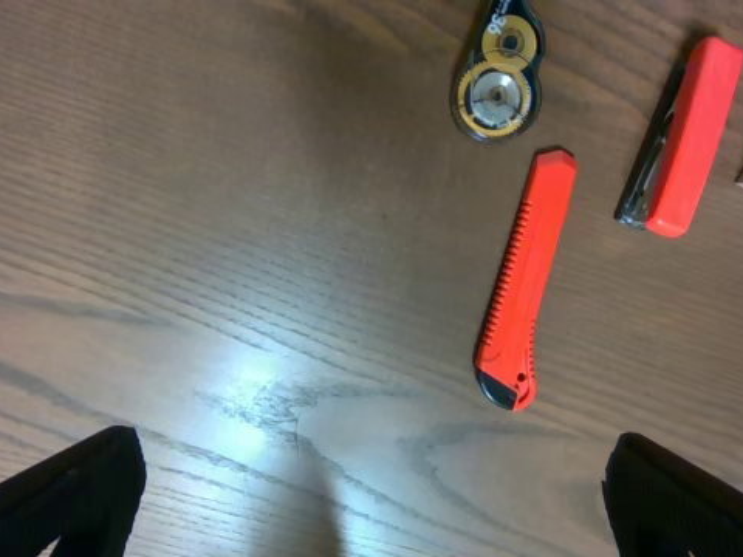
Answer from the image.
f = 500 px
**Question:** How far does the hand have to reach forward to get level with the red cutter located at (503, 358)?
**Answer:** 16.4 cm

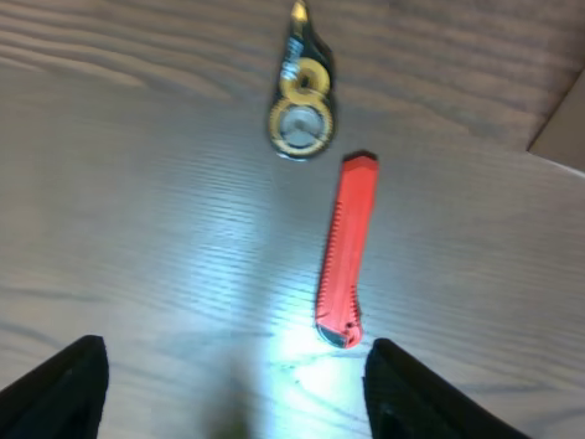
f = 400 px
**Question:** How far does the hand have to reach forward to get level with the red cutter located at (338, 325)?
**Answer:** 16.8 cm

